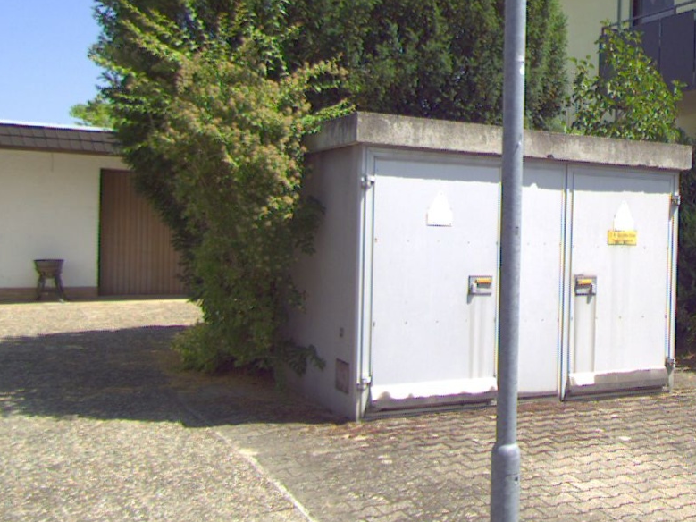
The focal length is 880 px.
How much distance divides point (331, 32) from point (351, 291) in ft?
8.11

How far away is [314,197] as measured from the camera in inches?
276

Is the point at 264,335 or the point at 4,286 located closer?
the point at 264,335

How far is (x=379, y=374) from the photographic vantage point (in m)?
6.34

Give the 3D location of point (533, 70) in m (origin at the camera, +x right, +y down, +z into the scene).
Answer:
(1.89, -1.89, 8.84)

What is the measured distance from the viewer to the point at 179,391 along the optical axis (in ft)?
24.6

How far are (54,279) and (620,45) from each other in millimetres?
10606

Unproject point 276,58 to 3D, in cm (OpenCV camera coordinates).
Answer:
(-56, -163, 764)

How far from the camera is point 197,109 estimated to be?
6.88 metres

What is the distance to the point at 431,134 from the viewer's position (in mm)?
6350

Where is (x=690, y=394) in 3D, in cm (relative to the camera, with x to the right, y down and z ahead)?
(272, 104, 671)

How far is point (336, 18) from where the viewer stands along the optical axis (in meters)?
7.54

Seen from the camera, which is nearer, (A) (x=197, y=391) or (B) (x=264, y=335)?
(A) (x=197, y=391)

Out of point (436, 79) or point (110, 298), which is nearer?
point (436, 79)

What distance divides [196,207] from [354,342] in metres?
2.04

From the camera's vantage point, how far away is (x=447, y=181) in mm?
6430

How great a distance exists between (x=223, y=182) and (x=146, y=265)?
9496 mm

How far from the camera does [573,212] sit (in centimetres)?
683

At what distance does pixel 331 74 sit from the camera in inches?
304

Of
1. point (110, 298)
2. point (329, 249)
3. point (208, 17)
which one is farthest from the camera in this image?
point (110, 298)

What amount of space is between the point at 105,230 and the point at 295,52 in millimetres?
9530

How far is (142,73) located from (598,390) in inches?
183

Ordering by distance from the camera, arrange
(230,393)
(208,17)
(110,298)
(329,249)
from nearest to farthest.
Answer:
(329,249) → (230,393) → (208,17) → (110,298)
